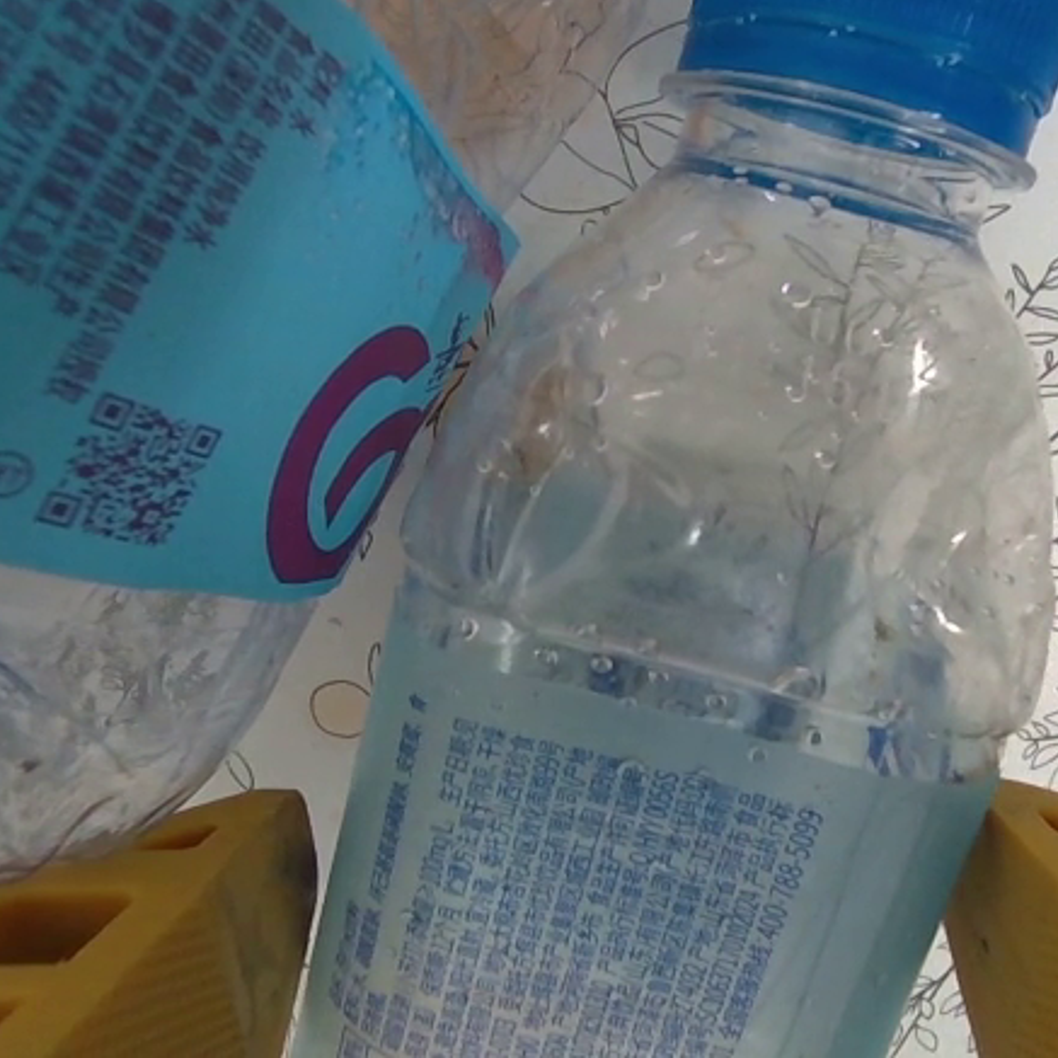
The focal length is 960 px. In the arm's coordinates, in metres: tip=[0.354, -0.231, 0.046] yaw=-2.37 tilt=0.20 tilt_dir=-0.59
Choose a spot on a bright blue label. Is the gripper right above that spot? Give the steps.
Bright blue label: pixel (85, 260)
Spot straight below the gripper: (626, 832)
Error right in the image ≈ -0.026 m
Error up in the image ≈ 0.056 m
Image right, in the arm's axes = (cos(yaw), sin(yaw)) = (cos(-2.37), sin(-2.37)) = (-0.717, -0.697)
Image up, in the arm's axes = (-sin(yaw), cos(yaw)) = (0.697, -0.717)
Move = error right × image right + error up × image up = -0.026 × (-0.717, -0.697) + 0.056 × (0.697, -0.717) = (0.058, -0.022) m
Target = tip + move = (0.354, -0.231) + (0.058, -0.022) = (0.412, -0.253) m
Distance to move = √(0.058² + (-0.022)²) = 0.062 m
Lined up (within 0.02 m)? 0.062 ≥ 0.02, so no
